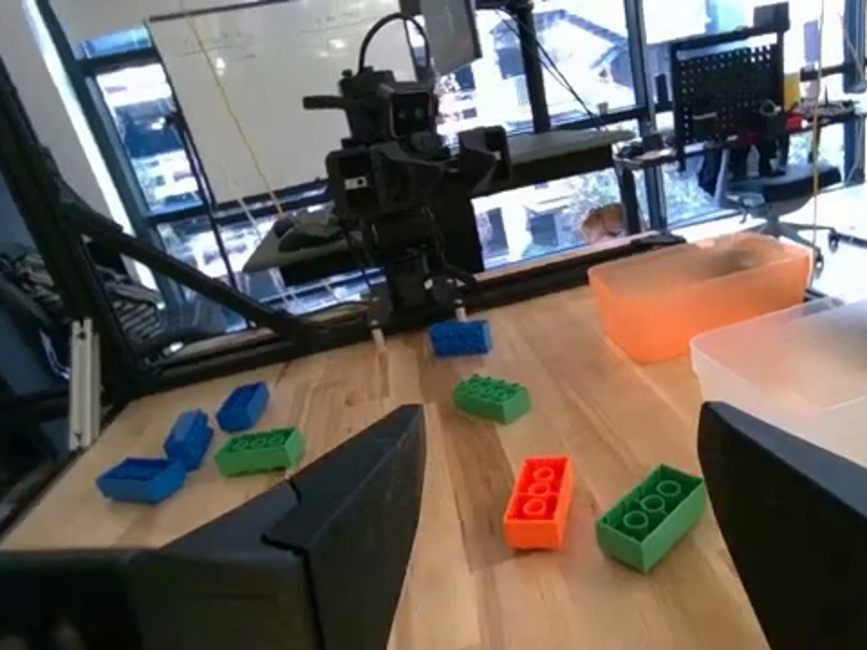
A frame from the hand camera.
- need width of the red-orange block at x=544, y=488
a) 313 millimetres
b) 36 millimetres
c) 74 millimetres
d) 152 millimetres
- b)
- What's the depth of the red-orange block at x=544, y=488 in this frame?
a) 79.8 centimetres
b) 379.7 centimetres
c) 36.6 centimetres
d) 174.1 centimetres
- c)
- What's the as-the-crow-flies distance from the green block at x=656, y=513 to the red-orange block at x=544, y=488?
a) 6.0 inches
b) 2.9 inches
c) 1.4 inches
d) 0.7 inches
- b)
